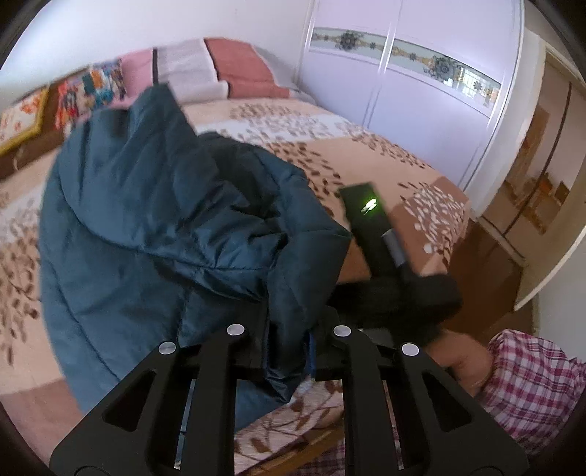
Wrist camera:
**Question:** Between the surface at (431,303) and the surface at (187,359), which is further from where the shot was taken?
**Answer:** surface at (431,303)

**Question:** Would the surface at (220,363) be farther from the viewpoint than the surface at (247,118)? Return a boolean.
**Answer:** false

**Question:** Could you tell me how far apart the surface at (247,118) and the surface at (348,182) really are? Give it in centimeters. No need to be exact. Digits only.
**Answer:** 46

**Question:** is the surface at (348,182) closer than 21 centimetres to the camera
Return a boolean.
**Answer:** false

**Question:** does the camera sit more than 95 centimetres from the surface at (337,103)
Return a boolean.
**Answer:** true

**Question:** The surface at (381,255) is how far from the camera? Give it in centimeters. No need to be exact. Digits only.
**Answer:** 13

